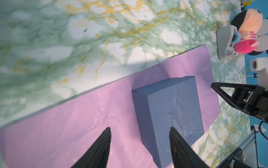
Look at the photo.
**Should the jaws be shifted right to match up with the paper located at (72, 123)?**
no

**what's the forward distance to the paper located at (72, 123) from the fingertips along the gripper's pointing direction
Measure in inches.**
Roughly 2.2 inches ahead of the tips.

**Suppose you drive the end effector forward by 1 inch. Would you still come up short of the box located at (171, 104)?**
yes

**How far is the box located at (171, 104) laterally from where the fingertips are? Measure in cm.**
It comes to 6.0 centimeters to the right.

